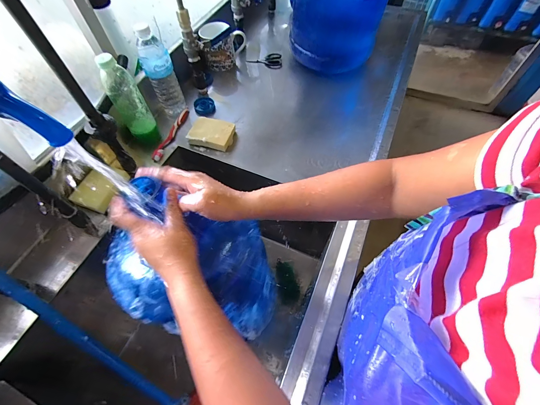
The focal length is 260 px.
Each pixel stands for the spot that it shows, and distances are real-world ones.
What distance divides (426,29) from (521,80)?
2.963ft

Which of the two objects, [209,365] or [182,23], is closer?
[209,365]

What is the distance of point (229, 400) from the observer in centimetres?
25.1

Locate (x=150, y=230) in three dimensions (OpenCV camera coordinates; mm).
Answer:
(-152, 36, 334)

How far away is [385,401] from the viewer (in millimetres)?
191

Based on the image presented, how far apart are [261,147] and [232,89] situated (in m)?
0.343

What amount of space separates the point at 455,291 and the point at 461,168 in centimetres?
12.7

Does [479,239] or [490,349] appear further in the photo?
[479,239]

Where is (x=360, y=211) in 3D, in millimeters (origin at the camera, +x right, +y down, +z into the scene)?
(125, 13, 362)

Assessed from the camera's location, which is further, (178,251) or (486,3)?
(486,3)

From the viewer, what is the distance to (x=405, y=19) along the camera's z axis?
903 mm

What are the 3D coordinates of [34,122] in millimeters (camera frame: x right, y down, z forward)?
(-186, -63, 206)

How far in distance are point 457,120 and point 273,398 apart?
6.885ft

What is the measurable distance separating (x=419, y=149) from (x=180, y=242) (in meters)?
1.851

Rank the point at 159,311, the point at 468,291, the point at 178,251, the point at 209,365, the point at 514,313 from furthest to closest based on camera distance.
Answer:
the point at 159,311 > the point at 178,251 > the point at 209,365 > the point at 468,291 > the point at 514,313

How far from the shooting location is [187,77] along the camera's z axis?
0.738m

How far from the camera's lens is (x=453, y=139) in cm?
174.2

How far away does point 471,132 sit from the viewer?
1744 millimetres

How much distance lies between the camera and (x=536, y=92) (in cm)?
152.7

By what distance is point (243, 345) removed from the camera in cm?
30.2

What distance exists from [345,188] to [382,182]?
0.048m

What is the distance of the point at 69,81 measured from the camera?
404mm

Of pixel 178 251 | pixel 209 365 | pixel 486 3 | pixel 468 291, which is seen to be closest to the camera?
pixel 468 291
